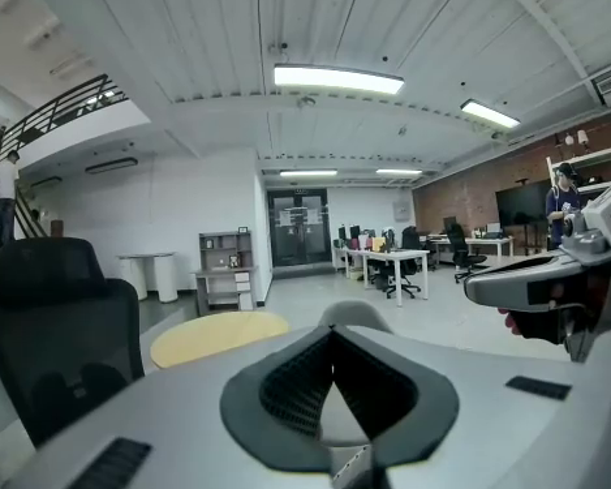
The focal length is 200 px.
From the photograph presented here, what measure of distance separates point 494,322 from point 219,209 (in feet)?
13.22

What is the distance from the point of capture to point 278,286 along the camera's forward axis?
14.600ft

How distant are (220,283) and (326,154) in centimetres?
313.9

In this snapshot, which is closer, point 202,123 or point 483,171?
point 202,123

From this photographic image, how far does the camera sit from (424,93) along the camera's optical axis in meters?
1.77

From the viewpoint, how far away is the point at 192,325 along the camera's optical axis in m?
0.92

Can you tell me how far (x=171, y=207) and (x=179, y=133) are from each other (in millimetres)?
1245

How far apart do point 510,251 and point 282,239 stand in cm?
502.0

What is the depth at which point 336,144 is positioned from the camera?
330.1 centimetres

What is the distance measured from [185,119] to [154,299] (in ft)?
8.86

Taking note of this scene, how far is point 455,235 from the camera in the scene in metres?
3.02

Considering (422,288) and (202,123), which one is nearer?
(202,123)

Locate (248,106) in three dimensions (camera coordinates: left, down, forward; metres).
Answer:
(0.707, -1.591, 1.951)

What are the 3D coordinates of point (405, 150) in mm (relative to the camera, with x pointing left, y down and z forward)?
(-2072, -1951, 3480)

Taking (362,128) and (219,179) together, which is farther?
(219,179)

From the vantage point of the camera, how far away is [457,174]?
145.35 inches

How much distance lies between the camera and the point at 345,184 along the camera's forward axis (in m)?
4.74

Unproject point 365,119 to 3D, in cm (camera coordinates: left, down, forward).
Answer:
(-85.6, -184.4, 245.9)

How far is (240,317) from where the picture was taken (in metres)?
1.02

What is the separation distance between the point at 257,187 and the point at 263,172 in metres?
1.05

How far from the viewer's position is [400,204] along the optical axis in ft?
16.23

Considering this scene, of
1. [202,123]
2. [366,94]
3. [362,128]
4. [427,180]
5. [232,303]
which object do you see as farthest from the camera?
[427,180]

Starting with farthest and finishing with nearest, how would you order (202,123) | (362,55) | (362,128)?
(362,128) > (202,123) > (362,55)
